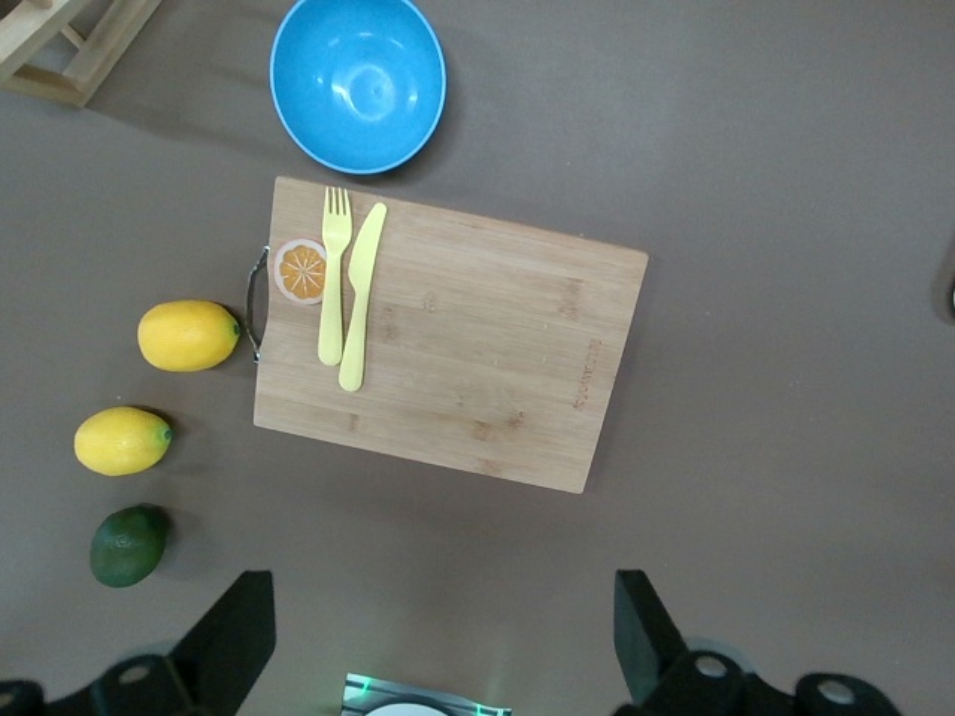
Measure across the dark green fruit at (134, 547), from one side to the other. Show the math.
True size: about 6.6 cm
Opposite edges: (97, 529), (160, 560)
Size in pixels = sqrt((160 - 97)^2 + (560 - 529)^2) = 70 px
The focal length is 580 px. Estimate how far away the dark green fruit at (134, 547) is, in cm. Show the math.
Distance = focal length * true size / size in pixels = 580 * 6.6 / 70 = 54.7 cm
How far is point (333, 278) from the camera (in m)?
0.513
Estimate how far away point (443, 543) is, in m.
0.598
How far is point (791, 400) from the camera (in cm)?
54.1
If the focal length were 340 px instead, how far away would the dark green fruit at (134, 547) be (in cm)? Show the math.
Distance = focal length * true size / size in pixels = 340 * 6.6 / 70 = 32.1 cm
